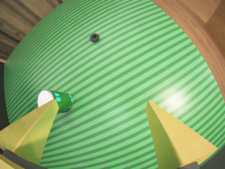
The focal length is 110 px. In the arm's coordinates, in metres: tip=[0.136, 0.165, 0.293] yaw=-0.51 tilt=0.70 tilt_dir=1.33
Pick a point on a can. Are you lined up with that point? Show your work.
Can: pixel (60, 98)
Where the gripper would land if lowered straight down: (125, 102)
Gap right in the picture ~ -0.188 m
Gap up in the picture ~ 0.010 m
Picture right, in the arm's axes = (cos(yaw), sin(yaw)) = (cos(-0.51), sin(-0.51)) = (0.873, -0.488)
Picture up, in the arm's axes = (-sin(yaw), cos(yaw)) = (0.488, 0.873)
Move = gap right * picture right + gap up * picture up = -0.188 * (0.873, -0.488) + 0.010 * (0.488, 0.873) = (-0.159, 0.100) m
Target = tip + move = (0.136, 0.165) + (-0.159, 0.100) = (-0.023, 0.265) m
Length of the move = sqrt((-0.159)**2 + 0.100**2) = 0.188 m
Lined up (within 0.02 m)? 0.188 >= 0.02, so no
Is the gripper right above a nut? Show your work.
Nut: pixel (93, 36)
Where the gripper would land if lowered straight down: (125, 102)
Gap right in the picture ~ -0.116 m
Gap up in the picture ~ 0.247 m
Picture right, in the arm's axes = (cos(yaw), sin(yaw)) = (cos(-0.51), sin(-0.51)) = (0.873, -0.488)
Picture up, in the arm's axes = (-sin(yaw), cos(yaw)) = (0.488, 0.873)
Move = gap right * picture right + gap up * picture up = -0.116 * (0.873, -0.488) + 0.247 * (0.488, 0.873) = (0.019, 0.272) m
Target = tip + move = (0.136, 0.165) + (0.019, 0.272) = (0.155, 0.437) m
Length of the move = sqrt(0.019**2 + 0.272**2) = 0.273 m
Lined up (within 0.02 m)? 0.273 >= 0.02, so no
